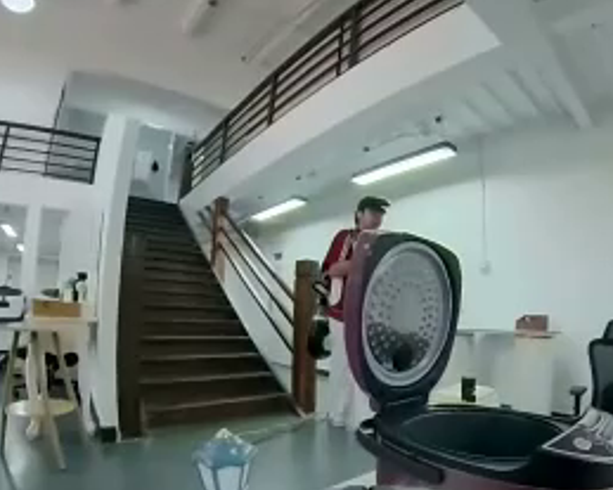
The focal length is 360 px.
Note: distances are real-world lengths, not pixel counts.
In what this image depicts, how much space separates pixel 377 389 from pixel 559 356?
2.618 metres

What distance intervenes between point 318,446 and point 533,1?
2.990 metres

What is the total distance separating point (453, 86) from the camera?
2219mm

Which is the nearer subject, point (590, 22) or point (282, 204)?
point (590, 22)

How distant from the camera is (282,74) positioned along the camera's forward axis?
4221 mm

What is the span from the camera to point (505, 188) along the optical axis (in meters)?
2.941

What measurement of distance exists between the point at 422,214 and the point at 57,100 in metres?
5.817

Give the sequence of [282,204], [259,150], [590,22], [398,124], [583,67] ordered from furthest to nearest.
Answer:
1. [282,204]
2. [259,150]
3. [398,124]
4. [583,67]
5. [590,22]

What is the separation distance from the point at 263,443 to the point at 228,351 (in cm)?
128.9

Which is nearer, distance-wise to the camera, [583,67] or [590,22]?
[590,22]

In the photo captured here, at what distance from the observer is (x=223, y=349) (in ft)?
10.600

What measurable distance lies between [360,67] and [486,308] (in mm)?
2290

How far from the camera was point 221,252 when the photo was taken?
4.599 metres

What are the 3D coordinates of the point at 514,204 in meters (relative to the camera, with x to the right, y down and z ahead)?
(1.803, -0.411, 2.842)

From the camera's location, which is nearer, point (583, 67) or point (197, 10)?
point (583, 67)

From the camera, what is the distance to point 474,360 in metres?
2.756

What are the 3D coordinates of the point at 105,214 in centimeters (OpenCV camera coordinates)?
(-135.1, -23.7, 234.0)

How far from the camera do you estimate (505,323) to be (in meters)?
2.684

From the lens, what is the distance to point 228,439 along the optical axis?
1.333 ft

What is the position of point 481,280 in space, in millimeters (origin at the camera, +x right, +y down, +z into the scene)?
(1566, 285, 2956)

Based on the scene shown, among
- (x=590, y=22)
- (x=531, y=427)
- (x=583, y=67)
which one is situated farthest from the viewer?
(x=583, y=67)

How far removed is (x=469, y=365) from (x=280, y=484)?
1.864m

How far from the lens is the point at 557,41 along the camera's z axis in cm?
176.7
